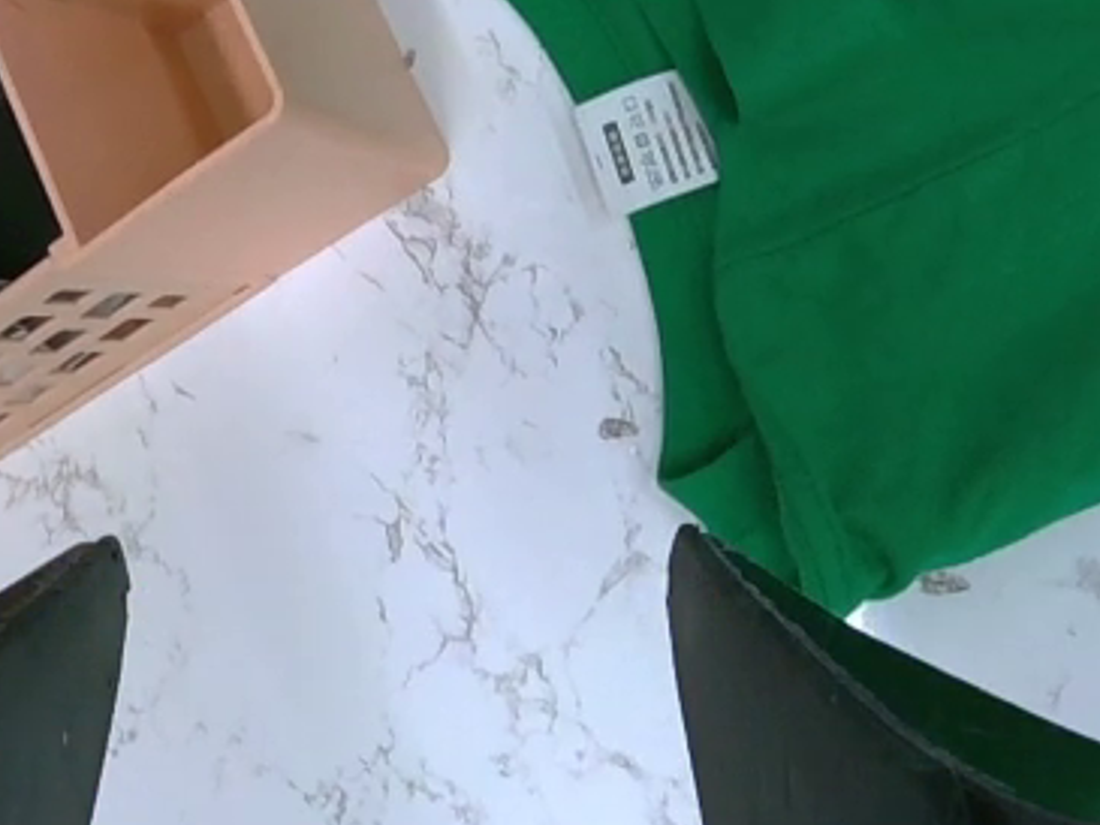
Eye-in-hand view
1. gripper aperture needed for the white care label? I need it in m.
0.03 metres
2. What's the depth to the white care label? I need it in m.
0.30 metres
